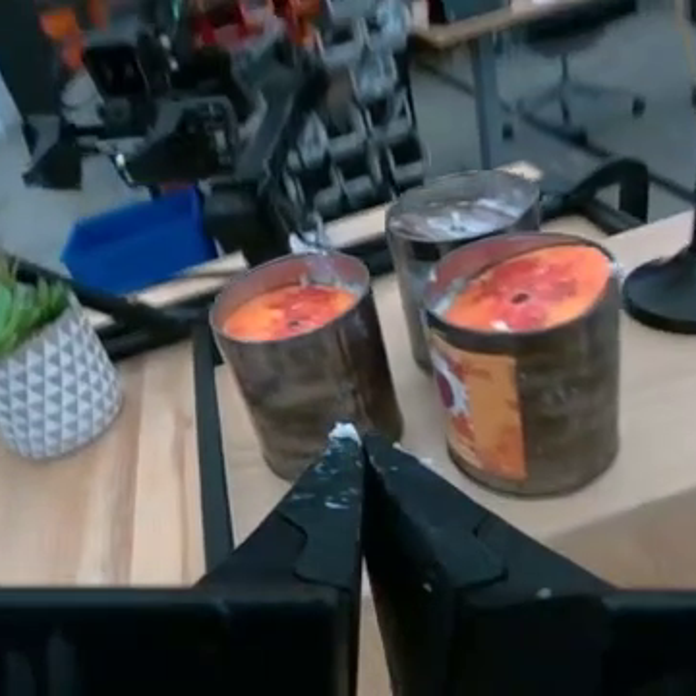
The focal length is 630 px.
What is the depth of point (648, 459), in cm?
26.9
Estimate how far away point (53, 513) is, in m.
0.568
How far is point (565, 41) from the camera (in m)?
2.791
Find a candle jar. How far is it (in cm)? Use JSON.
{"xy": [294, 316], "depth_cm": 29.1}
